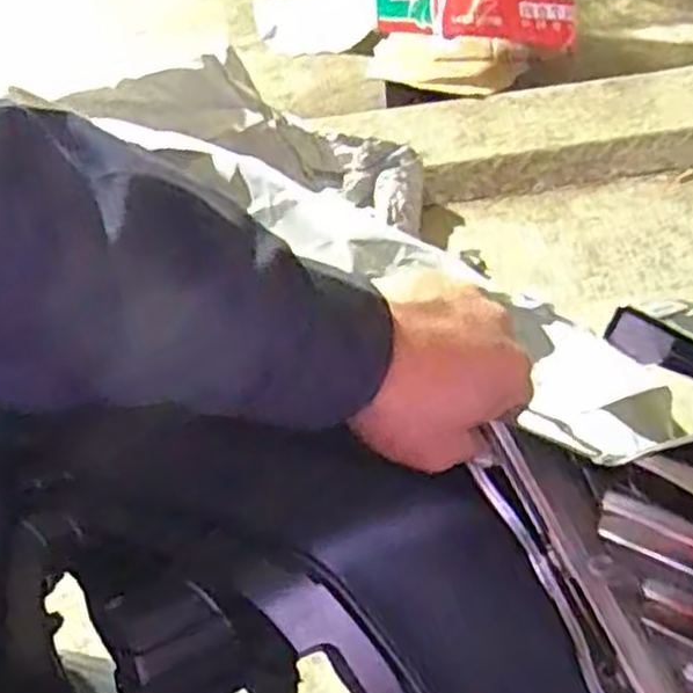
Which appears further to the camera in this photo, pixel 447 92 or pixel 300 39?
pixel 300 39

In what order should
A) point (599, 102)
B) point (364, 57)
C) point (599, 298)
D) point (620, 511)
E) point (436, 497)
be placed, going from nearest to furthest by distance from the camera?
point (620, 511)
point (436, 497)
point (599, 298)
point (599, 102)
point (364, 57)

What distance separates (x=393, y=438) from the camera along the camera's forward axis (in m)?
0.419

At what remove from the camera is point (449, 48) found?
1.424 metres

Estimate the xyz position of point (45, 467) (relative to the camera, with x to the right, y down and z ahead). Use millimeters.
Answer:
(-209, 84, 596)

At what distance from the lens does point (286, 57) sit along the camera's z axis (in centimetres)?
161.7

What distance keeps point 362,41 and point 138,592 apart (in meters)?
1.236

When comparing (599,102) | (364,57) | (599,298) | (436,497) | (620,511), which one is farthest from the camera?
(364,57)

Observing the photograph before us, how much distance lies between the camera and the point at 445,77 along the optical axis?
1.449 m

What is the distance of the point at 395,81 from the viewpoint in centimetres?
143.0

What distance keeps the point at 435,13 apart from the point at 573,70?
278mm

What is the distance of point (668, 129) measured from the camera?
4.229 ft

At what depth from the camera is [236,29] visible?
1.673 metres

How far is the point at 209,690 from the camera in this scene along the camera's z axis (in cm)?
56.5

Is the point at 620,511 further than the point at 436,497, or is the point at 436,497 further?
the point at 436,497

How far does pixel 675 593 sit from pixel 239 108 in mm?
1026

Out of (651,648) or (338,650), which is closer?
(651,648)

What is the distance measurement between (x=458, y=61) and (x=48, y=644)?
1.148 metres

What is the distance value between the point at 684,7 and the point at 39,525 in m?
1.522

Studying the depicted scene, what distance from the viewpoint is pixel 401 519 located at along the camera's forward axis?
0.570 meters

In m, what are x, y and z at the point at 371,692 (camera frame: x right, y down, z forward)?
(0.017, 0.232, 0.586)

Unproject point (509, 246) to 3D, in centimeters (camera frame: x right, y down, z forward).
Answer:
(22.2, -13.7, 116.2)

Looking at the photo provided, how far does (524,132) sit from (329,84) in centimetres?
37.2
